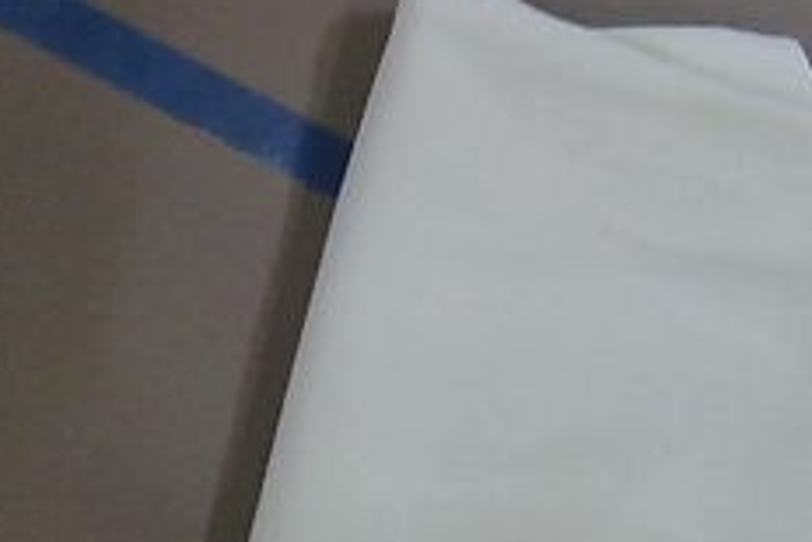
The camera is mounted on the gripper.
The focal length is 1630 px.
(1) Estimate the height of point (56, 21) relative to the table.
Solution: 0.0 cm
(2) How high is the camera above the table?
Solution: 25.2 cm
